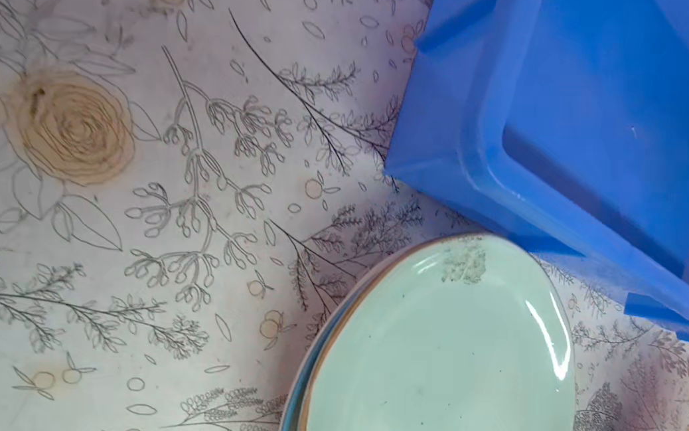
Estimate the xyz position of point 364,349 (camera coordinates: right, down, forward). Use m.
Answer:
(0.010, 0.063, 0.214)

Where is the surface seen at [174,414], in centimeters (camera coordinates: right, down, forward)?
(-7.7, 8.7, 20.8)

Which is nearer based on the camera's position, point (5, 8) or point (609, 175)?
point (5, 8)

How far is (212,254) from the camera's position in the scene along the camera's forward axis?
0.715 ft

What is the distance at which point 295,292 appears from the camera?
0.234 metres

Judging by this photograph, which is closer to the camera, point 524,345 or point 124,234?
point 124,234

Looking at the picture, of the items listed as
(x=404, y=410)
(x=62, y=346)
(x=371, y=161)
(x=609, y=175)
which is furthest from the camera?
(x=609, y=175)

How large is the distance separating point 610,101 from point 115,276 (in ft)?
1.107

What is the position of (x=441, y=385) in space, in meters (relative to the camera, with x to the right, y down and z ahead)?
(0.056, 0.092, 0.242)

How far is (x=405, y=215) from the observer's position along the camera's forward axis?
0.263m

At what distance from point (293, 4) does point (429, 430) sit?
21.5 centimetres

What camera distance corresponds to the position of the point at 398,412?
225 millimetres

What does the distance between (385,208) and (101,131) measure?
0.132m

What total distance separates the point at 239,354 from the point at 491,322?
147mm

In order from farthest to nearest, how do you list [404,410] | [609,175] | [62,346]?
[609,175] → [404,410] → [62,346]

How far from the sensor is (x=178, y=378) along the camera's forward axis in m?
0.210

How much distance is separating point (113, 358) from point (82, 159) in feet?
0.250

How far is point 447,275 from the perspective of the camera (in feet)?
0.784

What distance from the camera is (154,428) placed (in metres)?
0.205

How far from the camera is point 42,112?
0.643ft

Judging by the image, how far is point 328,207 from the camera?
0.242 meters

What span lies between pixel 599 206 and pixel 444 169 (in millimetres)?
201

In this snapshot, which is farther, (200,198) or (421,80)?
(421,80)
